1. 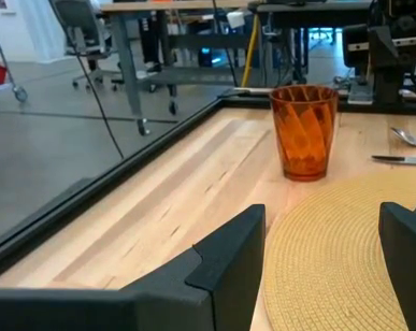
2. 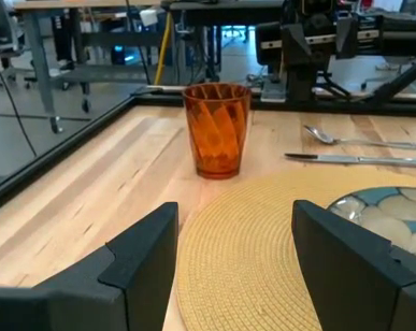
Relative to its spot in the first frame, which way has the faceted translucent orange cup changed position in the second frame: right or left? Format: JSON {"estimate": "left"}
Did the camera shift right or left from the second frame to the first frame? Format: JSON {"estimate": "left"}
